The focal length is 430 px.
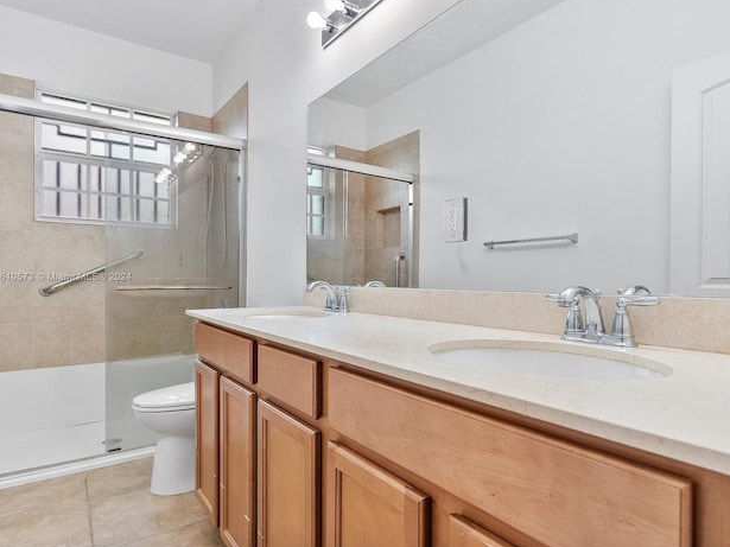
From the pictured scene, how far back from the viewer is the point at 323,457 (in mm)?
913

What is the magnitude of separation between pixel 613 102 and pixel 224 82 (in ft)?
9.38

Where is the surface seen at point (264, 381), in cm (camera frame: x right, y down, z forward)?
(-27, 29, 115)

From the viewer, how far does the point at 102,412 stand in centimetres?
287

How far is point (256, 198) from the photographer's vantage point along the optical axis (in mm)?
2614

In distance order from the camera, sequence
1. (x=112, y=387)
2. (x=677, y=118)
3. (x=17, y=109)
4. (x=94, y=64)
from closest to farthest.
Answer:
1. (x=677, y=118)
2. (x=17, y=109)
3. (x=112, y=387)
4. (x=94, y=64)

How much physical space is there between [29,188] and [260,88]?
163 centimetres

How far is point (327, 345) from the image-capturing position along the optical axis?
2.89ft

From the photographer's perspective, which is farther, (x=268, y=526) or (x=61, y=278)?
(x=61, y=278)

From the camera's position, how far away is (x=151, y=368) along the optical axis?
2.54 meters

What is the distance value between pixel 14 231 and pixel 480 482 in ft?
10.5

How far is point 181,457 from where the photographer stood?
6.36 feet

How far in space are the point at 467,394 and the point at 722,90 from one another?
2.53ft

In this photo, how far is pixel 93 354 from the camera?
2.89 m

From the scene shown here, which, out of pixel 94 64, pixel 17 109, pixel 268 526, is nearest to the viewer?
pixel 268 526

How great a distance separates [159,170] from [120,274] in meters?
0.65

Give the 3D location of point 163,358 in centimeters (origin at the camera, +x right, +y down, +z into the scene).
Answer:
(-123, 52, 258)

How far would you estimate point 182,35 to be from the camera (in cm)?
293

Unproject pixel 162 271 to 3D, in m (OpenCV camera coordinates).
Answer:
(-1.21, -0.01, 2.53)

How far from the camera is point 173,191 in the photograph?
257cm

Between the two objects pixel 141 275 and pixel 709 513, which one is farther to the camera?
pixel 141 275

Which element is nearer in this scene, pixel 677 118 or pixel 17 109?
pixel 677 118

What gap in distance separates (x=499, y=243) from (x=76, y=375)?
2.91m
